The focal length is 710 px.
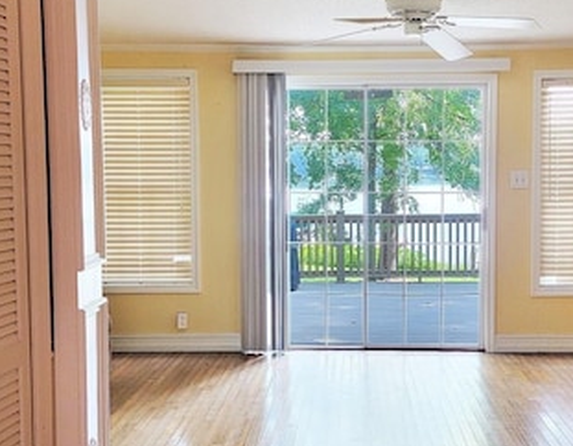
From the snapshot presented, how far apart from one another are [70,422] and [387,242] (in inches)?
159

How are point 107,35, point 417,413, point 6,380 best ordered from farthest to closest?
point 107,35, point 417,413, point 6,380

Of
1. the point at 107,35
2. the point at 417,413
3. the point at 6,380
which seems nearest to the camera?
the point at 6,380

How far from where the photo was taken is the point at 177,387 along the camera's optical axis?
5051mm

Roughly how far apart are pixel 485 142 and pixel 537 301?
136cm

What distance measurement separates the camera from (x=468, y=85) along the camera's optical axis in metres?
5.62

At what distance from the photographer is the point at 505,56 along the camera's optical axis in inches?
218

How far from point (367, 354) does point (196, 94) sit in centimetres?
252

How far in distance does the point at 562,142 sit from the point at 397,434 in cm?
287

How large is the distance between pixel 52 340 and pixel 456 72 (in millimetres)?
4258

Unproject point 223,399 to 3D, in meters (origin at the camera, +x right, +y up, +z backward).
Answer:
(-0.40, -1.16, -4.77)

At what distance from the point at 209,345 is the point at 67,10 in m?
4.17

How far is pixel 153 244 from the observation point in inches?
234

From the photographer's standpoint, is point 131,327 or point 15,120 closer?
point 15,120

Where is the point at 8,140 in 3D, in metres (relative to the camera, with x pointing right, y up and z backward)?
(-0.76, 0.23, -2.01)

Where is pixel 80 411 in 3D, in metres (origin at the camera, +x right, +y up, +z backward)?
(-0.61, -0.56, -2.19)

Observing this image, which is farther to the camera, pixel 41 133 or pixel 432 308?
pixel 432 308

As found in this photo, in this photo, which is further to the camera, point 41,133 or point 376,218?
point 376,218

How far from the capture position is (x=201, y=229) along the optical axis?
19.3 ft

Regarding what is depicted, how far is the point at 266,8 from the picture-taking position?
4434 millimetres

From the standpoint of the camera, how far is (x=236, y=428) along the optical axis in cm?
422

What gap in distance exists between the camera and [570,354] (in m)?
5.63

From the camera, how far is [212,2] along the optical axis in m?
4.32
